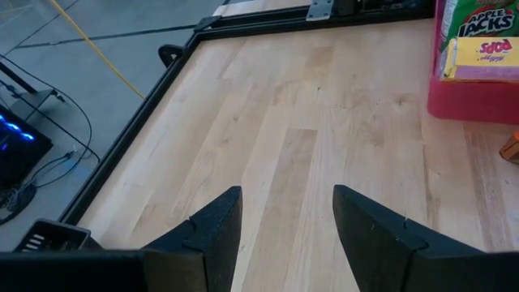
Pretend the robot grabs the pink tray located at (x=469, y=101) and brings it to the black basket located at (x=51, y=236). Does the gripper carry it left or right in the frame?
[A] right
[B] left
B
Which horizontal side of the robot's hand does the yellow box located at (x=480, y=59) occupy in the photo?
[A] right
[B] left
A
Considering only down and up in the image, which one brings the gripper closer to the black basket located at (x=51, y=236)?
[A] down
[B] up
A
